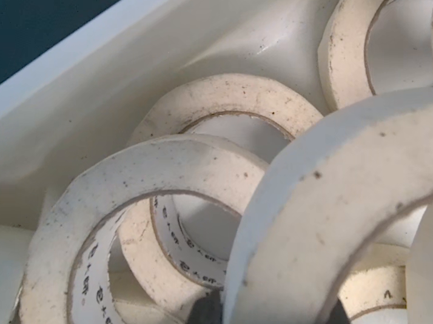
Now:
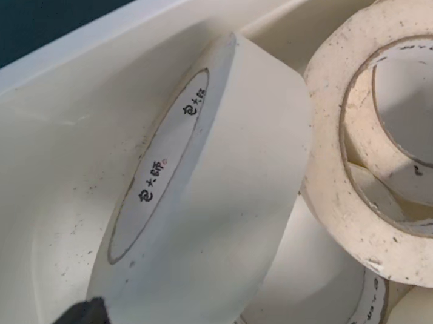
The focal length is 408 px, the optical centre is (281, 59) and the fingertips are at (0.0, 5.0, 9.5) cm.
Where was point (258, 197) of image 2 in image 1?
out of view
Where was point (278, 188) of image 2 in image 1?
out of view
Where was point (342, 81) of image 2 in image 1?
[66, 263]
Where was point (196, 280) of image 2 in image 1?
out of view
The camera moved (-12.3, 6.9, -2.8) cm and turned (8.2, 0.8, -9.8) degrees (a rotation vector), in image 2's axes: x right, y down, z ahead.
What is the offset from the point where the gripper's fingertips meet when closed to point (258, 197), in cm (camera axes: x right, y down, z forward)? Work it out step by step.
Same point in image 1: out of view, so can't triangulate
Estimated depth ≈ 13.1 cm
Right of the camera ≈ -0.7 cm
Down from the camera ≈ 4.1 cm
Offset = (right, down, depth) - fingertips = (-0.7, 4.1, 13.1) - (0.0, 5.0, 9.5) = (-0.7, -0.9, 3.6) cm
Would the fingertips close on that exact spot? no
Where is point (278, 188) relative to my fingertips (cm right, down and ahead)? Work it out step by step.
Same point in image 1: out of view, so can't triangulate
Estimated depth ≈ 13.5 cm
Right of the camera ≈ -0.1 cm
Down from the camera ≈ 4.0 cm
Offset = (right, down, depth) - fingertips = (-0.1, 4.0, 13.5) - (0.0, 5.0, 9.5) = (-0.1, -1.0, 4.0) cm
Would the fingertips close on that exact spot? no
